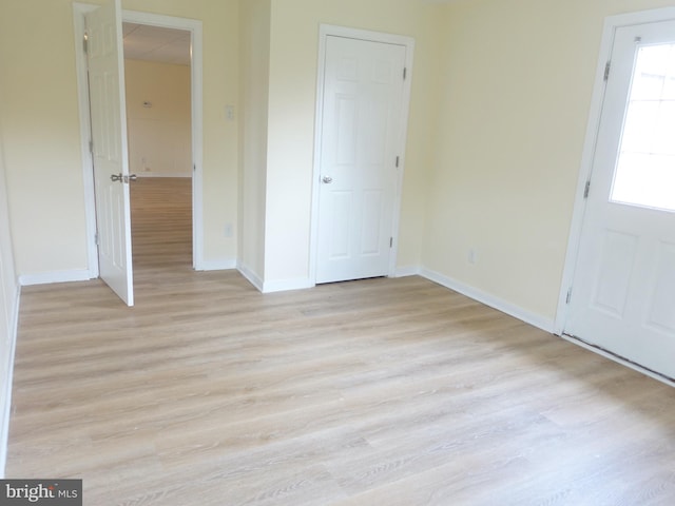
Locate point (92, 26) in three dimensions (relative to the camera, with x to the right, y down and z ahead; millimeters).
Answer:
(-1841, -1699, 3742)

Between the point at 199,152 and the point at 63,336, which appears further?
the point at 199,152

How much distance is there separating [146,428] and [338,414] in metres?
0.90

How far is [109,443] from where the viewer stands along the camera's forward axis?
7.06 feet

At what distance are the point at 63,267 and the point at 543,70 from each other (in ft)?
13.4

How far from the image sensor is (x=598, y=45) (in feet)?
10.4

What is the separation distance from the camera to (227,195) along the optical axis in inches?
183

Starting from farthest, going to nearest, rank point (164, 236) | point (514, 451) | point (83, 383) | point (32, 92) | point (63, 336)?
point (164, 236) > point (32, 92) > point (63, 336) > point (83, 383) > point (514, 451)

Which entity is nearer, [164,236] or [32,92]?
[32,92]

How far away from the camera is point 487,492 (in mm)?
1966

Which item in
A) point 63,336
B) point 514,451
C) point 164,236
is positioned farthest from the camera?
point 164,236

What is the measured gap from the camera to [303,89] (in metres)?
3.95

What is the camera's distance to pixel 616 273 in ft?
10.5

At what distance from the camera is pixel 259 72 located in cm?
401

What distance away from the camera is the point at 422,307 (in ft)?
13.3

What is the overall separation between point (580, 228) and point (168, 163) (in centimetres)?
1067

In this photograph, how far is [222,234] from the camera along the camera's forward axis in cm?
472

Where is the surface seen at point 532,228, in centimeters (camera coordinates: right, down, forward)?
(145, -18, 371)

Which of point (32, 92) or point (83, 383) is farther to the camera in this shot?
point (32, 92)

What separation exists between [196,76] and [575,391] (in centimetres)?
378

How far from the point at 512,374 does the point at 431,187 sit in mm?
2212

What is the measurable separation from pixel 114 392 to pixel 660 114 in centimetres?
340

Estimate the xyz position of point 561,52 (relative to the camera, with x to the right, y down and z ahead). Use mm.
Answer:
(1527, -1369, 3396)
